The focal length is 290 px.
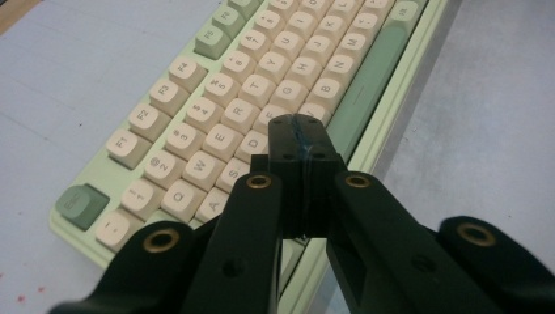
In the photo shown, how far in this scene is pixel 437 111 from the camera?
17.4 cm

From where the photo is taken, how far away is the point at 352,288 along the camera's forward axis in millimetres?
70

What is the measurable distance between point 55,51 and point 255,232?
306mm

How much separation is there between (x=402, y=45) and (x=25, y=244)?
26.5cm

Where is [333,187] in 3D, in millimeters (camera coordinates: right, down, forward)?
(16, 9, 81)

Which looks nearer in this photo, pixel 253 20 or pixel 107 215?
pixel 107 215

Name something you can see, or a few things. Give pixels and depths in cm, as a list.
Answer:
- keyboard [262, 64]: 17.0 cm

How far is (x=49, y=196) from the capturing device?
19.3 cm

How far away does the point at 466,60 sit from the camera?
186 mm

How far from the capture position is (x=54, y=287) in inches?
6.47

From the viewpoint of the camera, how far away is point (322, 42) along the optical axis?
0.565ft

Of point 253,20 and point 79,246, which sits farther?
point 253,20

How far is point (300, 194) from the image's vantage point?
8.8cm

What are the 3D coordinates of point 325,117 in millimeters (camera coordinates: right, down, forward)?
(25, -22, 152)

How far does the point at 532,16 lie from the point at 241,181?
0.785ft

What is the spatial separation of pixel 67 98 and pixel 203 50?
137mm

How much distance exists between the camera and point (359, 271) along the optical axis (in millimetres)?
72

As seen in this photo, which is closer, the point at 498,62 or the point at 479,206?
the point at 479,206
